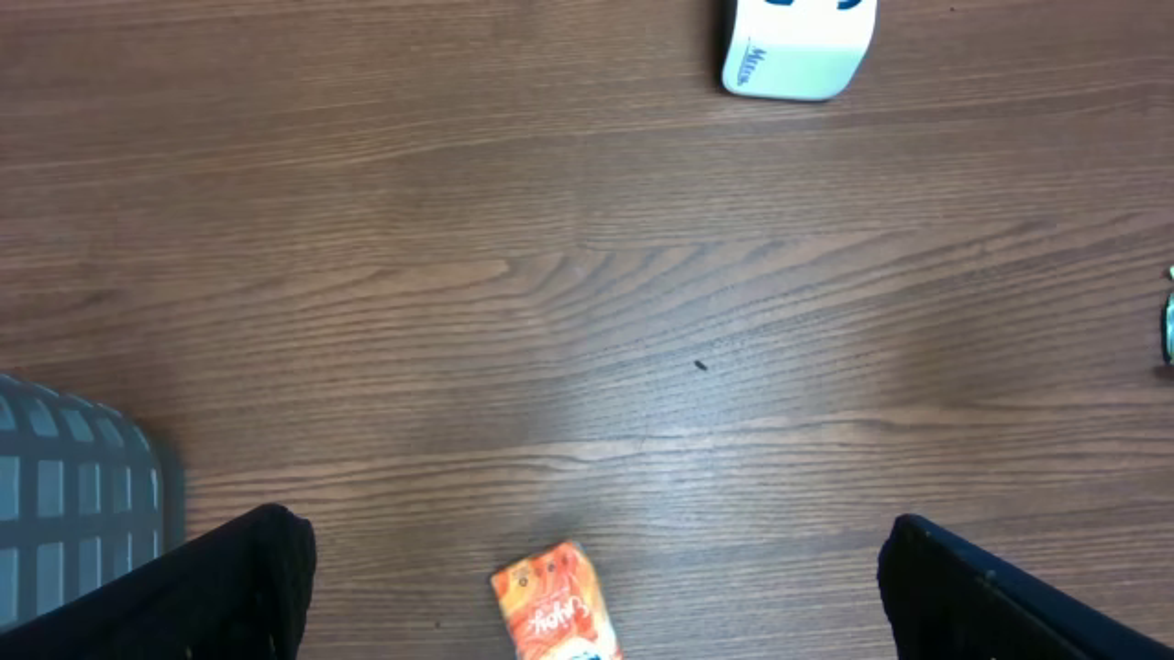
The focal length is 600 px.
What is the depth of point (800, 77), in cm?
40.7
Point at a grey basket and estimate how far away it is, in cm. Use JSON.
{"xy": [87, 528], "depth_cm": 25.2}
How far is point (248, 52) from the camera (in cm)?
43.0
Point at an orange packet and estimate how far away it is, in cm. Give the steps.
Position in the image: (547, 589)
Opposite edges: (509, 628), (603, 597)
Size in pixels = sqrt((603 - 509)**2 + (628 - 597)**2) = 99 px
Physical size ~ 5.3 cm
Depth = focal length * physical size / size in pixels = 600 * 5.3 / 99 = 32.1 cm
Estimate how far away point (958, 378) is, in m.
0.39
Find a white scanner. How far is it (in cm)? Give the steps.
Position in the image: (797, 39)
Opposite edges: (727, 50), (866, 50)
Size in pixels = 866 - 727 = 139 px
Physical size ~ 8.9 cm
Depth = focal length * physical size / size in pixels = 600 * 8.9 / 139 = 38.4 cm
